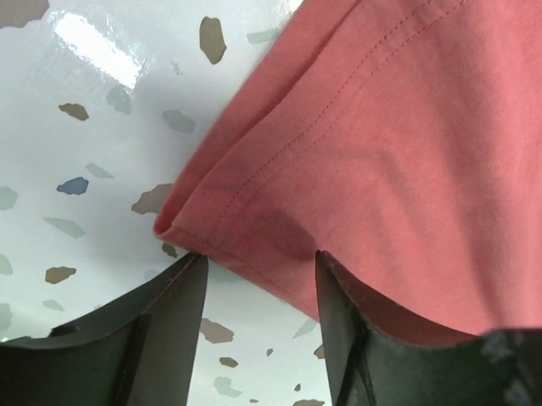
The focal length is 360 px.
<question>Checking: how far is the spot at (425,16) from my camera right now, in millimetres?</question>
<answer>119 millimetres</answer>
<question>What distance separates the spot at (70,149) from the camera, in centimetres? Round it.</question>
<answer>12 centimetres</answer>
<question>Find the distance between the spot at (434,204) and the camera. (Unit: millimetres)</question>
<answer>154 millimetres</answer>
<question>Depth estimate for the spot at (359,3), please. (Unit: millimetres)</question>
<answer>114 millimetres</answer>
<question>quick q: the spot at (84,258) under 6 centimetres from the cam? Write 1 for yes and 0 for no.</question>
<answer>0</answer>
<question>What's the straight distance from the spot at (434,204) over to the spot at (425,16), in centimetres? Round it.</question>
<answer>8 centimetres</answer>
